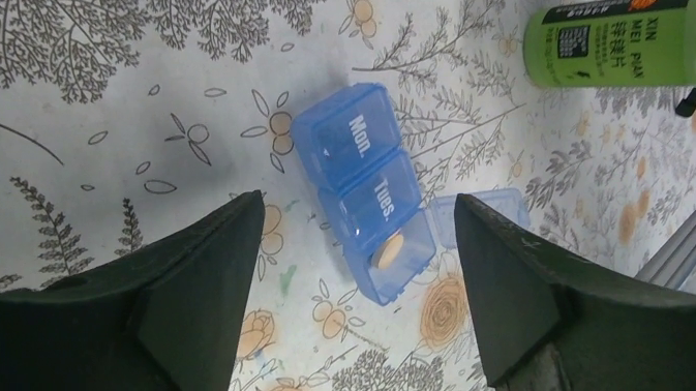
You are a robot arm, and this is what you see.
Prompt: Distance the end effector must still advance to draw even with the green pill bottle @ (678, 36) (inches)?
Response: About 3.8 in.

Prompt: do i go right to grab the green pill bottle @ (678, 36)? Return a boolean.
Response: true

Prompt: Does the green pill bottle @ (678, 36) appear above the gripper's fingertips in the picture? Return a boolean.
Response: True.

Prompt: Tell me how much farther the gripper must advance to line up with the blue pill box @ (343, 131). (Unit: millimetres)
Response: It's 25 mm.

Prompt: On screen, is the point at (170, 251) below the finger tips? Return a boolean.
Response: True.

